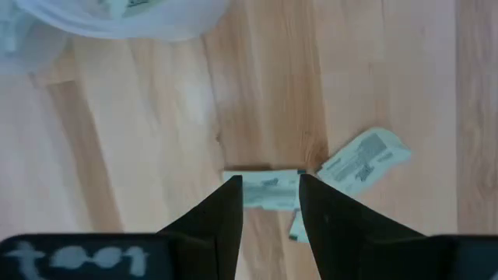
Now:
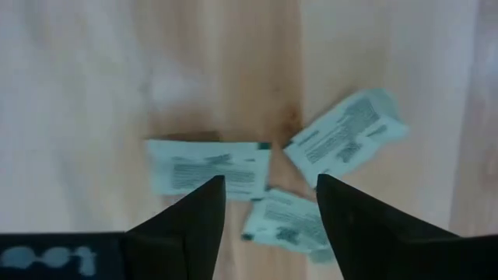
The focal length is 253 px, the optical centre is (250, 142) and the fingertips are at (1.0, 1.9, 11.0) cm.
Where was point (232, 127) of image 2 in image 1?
[279, 159]
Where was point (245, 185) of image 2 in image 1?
[289, 199]
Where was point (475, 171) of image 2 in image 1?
[471, 183]
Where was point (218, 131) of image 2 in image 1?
[270, 163]
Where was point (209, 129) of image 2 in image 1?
[264, 162]
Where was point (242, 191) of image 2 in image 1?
[287, 203]
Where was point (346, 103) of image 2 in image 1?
[360, 138]
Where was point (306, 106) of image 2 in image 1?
[330, 142]
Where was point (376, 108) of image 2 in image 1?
[383, 140]
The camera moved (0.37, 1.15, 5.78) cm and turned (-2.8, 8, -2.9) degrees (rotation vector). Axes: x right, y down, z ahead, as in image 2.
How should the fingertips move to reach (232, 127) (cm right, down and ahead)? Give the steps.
Same point in image 1: (279, 159)
Lens distortion: small
Corrected for the turn = (279, 159) rotated by (2.8, -8, 2.9) degrees = (243, 147)
Parallax in y = 147 - 127 = 20 px
Pixels from centre = 147 - 142 = 5 px
Depth = (focal length * move down - pixels from centre * move ahead) / parallax = (253 * 1.15 - 5 * 5.78) / 20 = (290.95 - 28.9) / 20 = 262.05 / 20 = 13.1 cm
Right of the camera = (x - centre x) * depth / focal length = (232 - 250) * 13.1 / 253 = -0.9 cm
Down from the camera = (y - centre y) * depth / focal length = (127 - 142) * 13.1 / 253 = -0.8 cm
From the fingertips = (right, down, depth) - fingertips = (-0.9, -0.8, 13.1) - (1.0, 1.9, 11.0) = (-1.9, -2.7, 2.1) cm
Between the fingers? no
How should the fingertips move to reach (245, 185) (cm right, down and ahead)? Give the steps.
Same point in image 1: (289, 199)
Lens distortion: small
Corrected for the turn = (289, 199) rotated by (2.8, -8, 2.9) degrees = (251, 187)
Parallax in x = 251 - 245 = 6 px, too small to triangulate
Depth by eye ~ 12.9 cm
Right of the camera = (x - centre x) * depth / focal length = (245 - 250) * 12.9 / 253 = -0.3 cm
Down from the camera = (y - centre y) * depth / focal length = (185 - 142) * 12.9 / 253 = 2.2 cm
From the fingertips = (right, down, depth) - fingertips = (-0.3, 2.2, 12.9) - (1.0, 1.9, 11.0) = (-1.3, 0.3, 1.9) cm
Between the fingers? no
